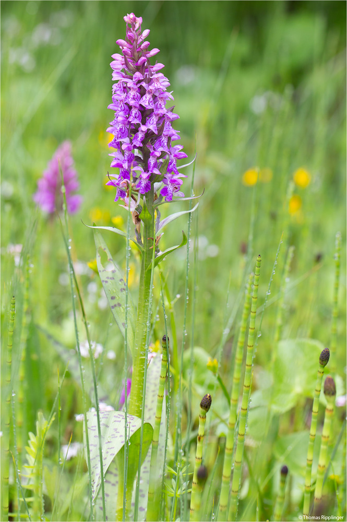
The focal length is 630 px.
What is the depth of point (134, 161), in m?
0.388
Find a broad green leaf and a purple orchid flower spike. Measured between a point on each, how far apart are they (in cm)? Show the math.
Broad green leaf: at (115, 289), depth ≈ 39.8 cm
Purple orchid flower spike: at (142, 121), depth ≈ 38.1 cm
Difference in the image plane ≈ 10.4 cm
Depth difference = 39.8 - 38.1 = 1.7 cm
Straight-line distance = √(difference in the image plane² + depth difference²) = √(10.4² + 1.7²) = 10.5 cm
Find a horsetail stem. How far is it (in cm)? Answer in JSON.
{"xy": [22, 365], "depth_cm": 50.3}
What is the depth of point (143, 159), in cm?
38.6
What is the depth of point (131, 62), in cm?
38.1
